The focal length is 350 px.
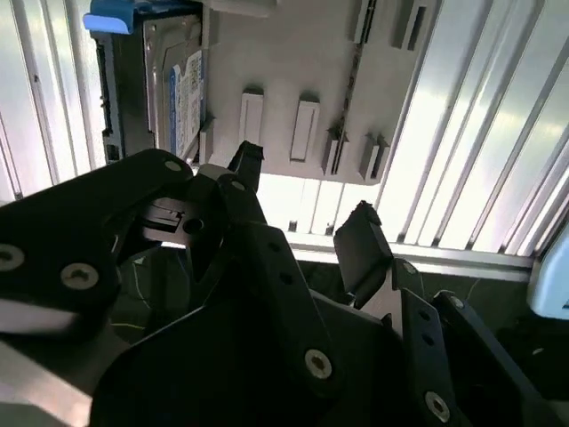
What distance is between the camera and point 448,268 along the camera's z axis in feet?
1.321

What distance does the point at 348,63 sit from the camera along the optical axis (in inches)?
11.20

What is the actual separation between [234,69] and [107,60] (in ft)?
0.499

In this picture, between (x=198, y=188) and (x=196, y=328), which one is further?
(x=198, y=188)

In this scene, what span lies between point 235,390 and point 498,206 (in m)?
0.383

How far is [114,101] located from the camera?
154 millimetres

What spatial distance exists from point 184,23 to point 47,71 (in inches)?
6.77

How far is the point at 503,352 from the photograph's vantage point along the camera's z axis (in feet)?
0.320

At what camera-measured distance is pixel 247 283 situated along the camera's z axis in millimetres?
81

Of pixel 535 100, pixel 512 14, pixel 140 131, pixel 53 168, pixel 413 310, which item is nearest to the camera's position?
pixel 413 310

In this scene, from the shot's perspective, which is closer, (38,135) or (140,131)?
(140,131)

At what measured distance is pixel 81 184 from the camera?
8.1 cm

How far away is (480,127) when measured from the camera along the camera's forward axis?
322mm

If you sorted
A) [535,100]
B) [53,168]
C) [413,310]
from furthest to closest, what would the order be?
[53,168] → [535,100] → [413,310]

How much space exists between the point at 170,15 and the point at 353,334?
0.560 feet

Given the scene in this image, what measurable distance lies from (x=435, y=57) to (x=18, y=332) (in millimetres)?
325

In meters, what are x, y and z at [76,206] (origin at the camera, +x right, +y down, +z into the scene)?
(-0.043, -0.001, 0.074)

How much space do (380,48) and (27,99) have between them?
30.4cm

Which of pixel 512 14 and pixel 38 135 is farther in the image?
pixel 38 135

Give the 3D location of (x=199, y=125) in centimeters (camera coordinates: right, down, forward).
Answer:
(-6.6, -6.8, 27.9)

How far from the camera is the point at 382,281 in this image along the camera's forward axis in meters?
0.123

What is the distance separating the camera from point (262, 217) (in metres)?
0.105

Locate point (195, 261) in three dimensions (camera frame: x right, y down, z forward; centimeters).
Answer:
(-2.7, 1.5, 10.8)
